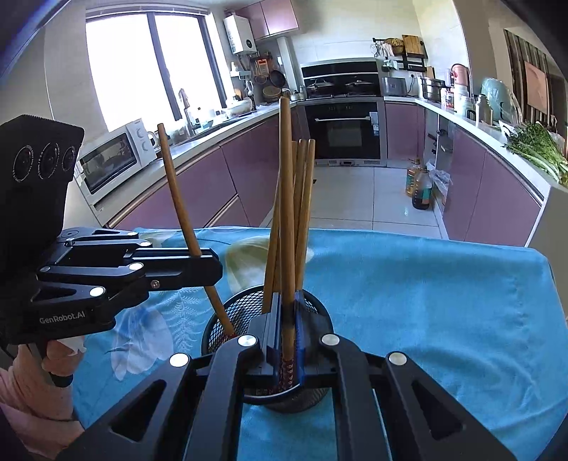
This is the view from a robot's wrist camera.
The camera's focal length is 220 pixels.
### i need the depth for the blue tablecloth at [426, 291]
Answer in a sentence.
In this image, the depth of the blue tablecloth at [426, 291] is roughly 8.6 inches.

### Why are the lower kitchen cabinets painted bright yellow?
The lower kitchen cabinets are not yellow; they are purple.

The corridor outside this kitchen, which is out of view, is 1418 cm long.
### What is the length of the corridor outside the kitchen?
It is 1418 cm.

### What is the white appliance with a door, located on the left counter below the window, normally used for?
It is a microwave oven, which is normally used for heating or cooking food.

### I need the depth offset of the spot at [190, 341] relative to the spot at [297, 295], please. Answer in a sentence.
Relative to the camera, the spot at [190, 341] is deeper than the spot at [297, 295] by 5.0 inches.

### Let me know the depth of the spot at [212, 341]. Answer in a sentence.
The distance from the camera to the spot at [212, 341] comes out to 5.4 inches.

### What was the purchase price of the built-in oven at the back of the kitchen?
The photo cannot show its price.

